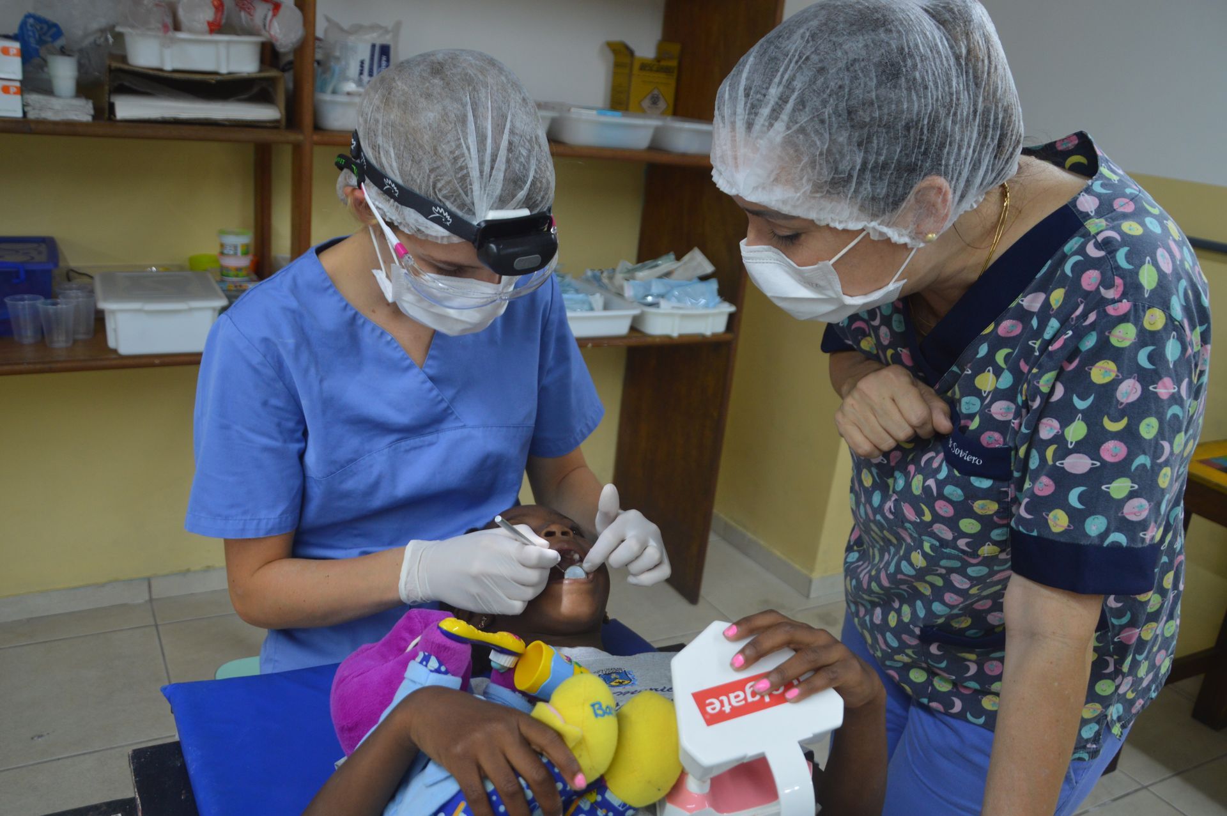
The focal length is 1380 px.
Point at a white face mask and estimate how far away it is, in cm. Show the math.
Position in the image: (813, 285)
Opposite edges: (746, 270), (896, 298)
Size in pixels = sqrt((896 - 746)**2 + (298 - 270)**2) = 153 px
Actual size ~ 14.4 cm
Distance = focal length * actual size / size in pixels = 1380 * 14.4 / 153 = 129.9 cm
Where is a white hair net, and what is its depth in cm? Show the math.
Position in the image: (454, 140)
Opposite edges: (361, 103), (552, 177)
Size in pixels = sqrt((552 - 361)**2 + (177 - 103)**2) = 205 px
Actual size ~ 20.5 cm
Distance = focal length * actual size / size in pixels = 1380 * 20.5 / 205 = 138.0 cm
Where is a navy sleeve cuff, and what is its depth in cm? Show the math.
Position in the image: (1085, 565)
Opposite edges: (1011, 554), (1153, 574)
Size in pixels = sqrt((1153 - 1011)**2 + (574 - 554)**2) = 143 px
Actual size ~ 11.8 cm
Distance = focal length * actual size / size in pixels = 1380 * 11.8 / 143 = 113.9 cm
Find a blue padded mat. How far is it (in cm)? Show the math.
Position in the image: (273, 735)
Opposite edges: (184, 757), (648, 643)
Size in pixels = sqrt((648 - 184)**2 + (757 - 643)**2) = 478 px
Actual size ~ 49.9 cm
Distance = focal length * actual size / size in pixels = 1380 * 49.9 / 478 = 144.1 cm
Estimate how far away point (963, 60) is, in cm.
119.7
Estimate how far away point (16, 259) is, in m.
2.080
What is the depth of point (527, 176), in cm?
140.5
